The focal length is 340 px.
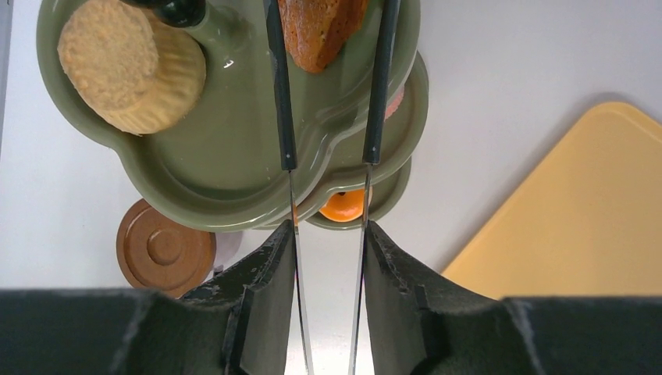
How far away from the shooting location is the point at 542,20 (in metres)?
0.378

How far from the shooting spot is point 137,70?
0.488 ft

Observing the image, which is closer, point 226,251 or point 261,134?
point 261,134

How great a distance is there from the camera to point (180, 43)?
0.513 feet

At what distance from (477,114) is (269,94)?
0.970ft

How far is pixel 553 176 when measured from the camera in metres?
0.371

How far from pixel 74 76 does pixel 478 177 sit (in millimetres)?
371

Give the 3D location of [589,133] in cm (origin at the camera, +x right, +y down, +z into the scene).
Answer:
(28.0, -5.9, 36.5)

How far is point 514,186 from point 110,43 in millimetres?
387

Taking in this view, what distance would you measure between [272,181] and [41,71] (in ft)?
0.463

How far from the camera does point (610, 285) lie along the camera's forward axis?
36.0cm

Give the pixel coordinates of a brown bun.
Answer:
[317, 23]

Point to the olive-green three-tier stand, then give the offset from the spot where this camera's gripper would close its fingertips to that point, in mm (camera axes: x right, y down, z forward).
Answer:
(234, 196), offset (-50, -12, 26)

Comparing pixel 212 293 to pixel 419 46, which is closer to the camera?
pixel 212 293

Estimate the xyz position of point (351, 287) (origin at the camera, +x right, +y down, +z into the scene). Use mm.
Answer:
(21, 120, 407)

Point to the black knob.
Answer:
(181, 9)

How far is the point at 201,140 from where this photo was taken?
0.575ft

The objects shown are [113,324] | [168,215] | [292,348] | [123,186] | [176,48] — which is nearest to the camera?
[113,324]

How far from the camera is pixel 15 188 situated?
485mm

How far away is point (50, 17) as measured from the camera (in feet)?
0.592

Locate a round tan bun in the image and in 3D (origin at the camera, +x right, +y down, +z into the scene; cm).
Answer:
(129,62), at (-9.1, -5.6, 14.9)
